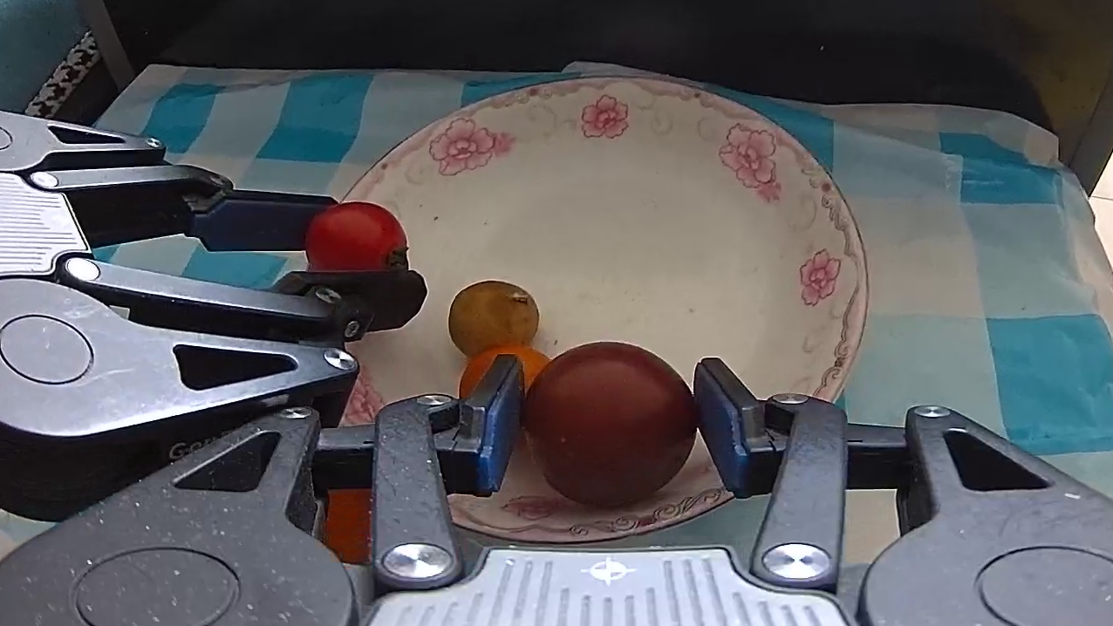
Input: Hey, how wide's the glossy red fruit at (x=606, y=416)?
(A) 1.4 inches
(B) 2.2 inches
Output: A
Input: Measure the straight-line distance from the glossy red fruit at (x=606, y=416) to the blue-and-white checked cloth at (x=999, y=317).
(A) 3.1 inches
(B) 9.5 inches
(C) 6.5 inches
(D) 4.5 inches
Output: C
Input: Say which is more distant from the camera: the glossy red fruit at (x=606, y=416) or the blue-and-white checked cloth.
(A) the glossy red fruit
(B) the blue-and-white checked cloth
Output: B
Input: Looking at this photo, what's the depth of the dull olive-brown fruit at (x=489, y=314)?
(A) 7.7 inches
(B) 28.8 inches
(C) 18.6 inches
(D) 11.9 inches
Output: A
